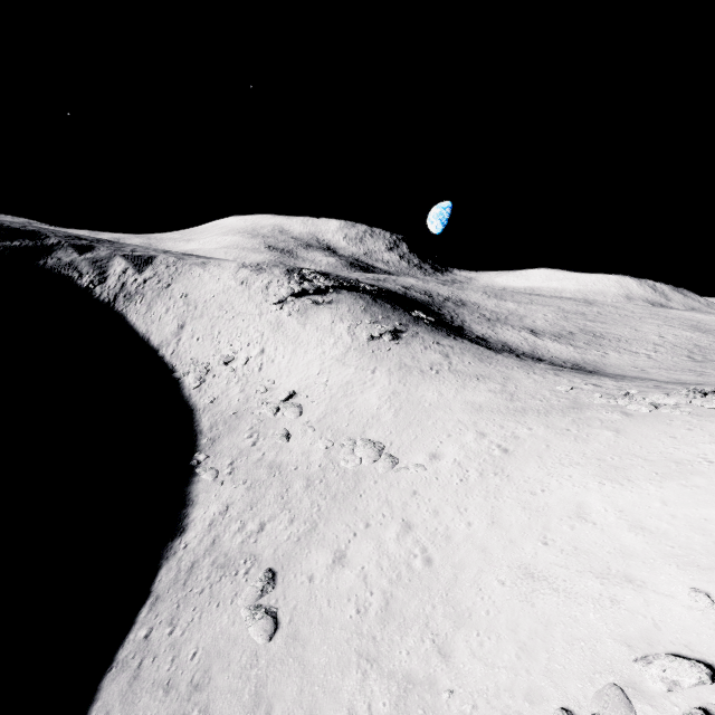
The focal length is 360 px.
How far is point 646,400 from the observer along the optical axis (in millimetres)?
19984

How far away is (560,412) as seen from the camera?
71.4 ft

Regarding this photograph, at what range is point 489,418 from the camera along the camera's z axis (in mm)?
23500

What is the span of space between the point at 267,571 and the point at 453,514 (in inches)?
332

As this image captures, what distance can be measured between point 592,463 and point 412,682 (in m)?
11.9

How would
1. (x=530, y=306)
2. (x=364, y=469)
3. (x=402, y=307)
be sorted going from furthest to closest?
(x=530, y=306), (x=402, y=307), (x=364, y=469)

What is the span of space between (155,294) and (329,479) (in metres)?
33.9

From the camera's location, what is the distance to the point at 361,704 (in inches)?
379

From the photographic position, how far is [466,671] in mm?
9602

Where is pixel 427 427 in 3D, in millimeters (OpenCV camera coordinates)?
(4745, 4745, 24297)

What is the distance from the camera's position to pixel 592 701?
26.3ft

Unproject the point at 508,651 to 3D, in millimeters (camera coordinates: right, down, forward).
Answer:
(4125, 8022, 9742)

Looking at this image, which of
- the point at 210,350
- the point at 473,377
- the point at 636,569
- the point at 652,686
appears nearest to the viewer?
the point at 652,686

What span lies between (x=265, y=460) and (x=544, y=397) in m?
19.5

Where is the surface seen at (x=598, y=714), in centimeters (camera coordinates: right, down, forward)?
(519, 769, 770)

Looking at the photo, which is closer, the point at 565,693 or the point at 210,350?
the point at 565,693

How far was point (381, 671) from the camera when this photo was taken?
34.0 ft

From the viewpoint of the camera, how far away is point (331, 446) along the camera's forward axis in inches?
973

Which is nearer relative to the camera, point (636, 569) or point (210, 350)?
point (636, 569)

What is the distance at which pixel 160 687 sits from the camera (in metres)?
11.0

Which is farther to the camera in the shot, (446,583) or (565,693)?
(446,583)

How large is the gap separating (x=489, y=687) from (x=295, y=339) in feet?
108

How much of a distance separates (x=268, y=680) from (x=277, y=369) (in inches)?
1030
